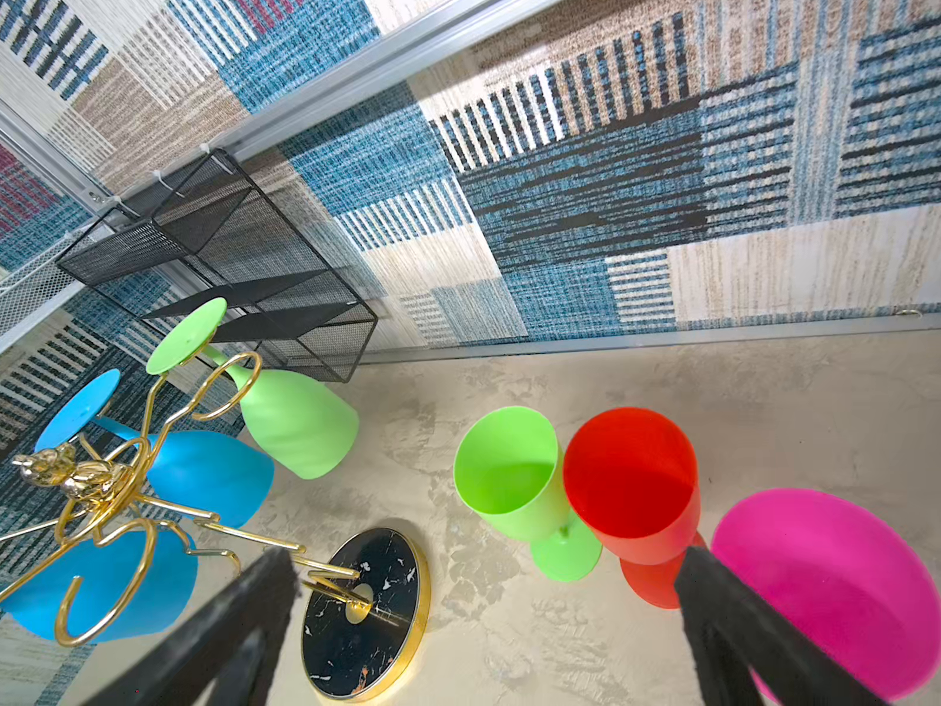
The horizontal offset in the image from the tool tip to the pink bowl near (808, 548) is 7.2 in to the right.
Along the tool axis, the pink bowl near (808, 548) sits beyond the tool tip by 3.5 in.
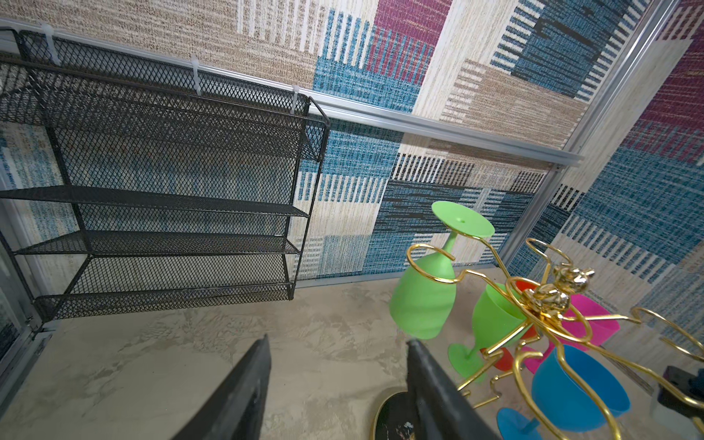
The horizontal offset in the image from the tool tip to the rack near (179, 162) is 10.2 in to the left.
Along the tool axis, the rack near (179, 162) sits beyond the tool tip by 13.6 in.
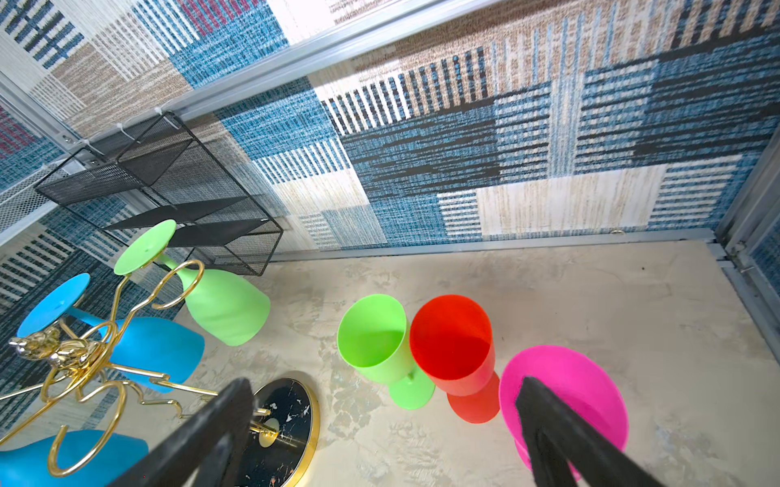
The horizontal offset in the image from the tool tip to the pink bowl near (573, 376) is 6.5 in to the right.
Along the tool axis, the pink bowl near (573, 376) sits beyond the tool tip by 4.0 in.
